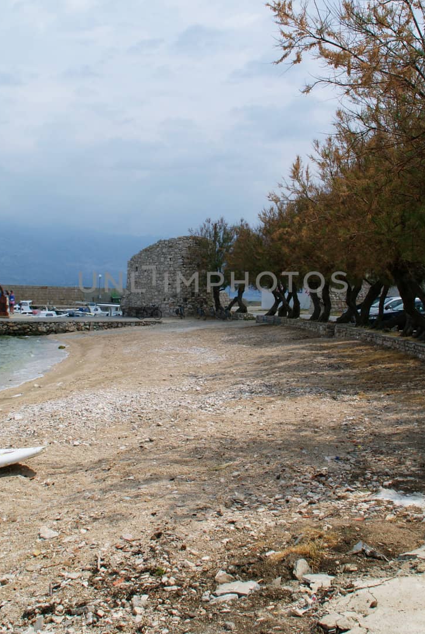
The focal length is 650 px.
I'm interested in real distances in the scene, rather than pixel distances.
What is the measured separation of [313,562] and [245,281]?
3968 cm

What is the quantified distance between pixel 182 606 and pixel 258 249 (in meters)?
30.2

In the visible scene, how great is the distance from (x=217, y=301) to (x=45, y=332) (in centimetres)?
1301

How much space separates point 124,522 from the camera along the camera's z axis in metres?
5.61

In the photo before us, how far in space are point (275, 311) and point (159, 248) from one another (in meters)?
14.4

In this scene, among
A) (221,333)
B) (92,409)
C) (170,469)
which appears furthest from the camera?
(221,333)

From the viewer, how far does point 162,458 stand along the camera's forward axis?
25.7 ft

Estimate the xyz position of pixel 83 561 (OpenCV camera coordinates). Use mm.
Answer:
(-936, 1774, 4848)

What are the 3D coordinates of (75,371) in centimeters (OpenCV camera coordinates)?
(-452, 179, 2163)

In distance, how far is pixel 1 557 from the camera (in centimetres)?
510

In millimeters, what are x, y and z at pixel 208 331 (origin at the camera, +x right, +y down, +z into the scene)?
(-216, 762, 34166)

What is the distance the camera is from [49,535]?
217 inches

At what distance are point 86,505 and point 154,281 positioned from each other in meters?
47.4

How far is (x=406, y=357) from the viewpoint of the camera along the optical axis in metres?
16.2

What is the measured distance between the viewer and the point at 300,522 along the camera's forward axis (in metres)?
5.30

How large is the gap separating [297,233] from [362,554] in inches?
871

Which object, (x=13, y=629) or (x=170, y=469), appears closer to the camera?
(x=13, y=629)

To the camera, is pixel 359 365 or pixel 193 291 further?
pixel 193 291

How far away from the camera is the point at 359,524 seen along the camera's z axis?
5.11 m

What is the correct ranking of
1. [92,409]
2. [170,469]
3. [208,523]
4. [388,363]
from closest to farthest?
[208,523], [170,469], [92,409], [388,363]

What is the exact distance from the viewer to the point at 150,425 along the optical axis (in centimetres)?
1009

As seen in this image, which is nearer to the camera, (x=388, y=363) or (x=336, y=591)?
(x=336, y=591)

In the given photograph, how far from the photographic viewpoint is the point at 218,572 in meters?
4.46
